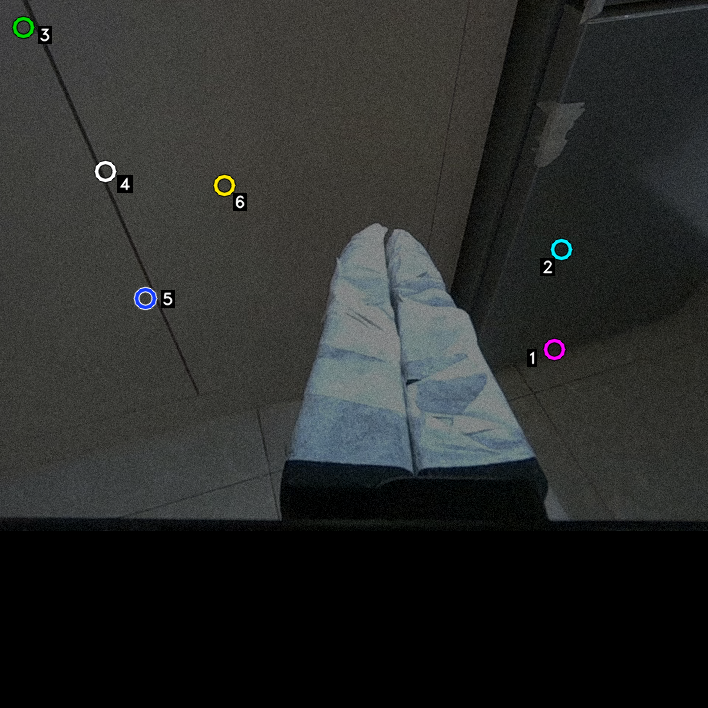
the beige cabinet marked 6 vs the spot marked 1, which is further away the spot marked 1
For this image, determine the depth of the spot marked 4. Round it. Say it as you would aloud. fifty-two centimetres
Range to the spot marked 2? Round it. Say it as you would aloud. eighty-one centimetres
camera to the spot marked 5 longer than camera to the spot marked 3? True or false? true
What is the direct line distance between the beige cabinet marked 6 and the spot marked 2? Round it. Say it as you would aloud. fifty-five centimetres
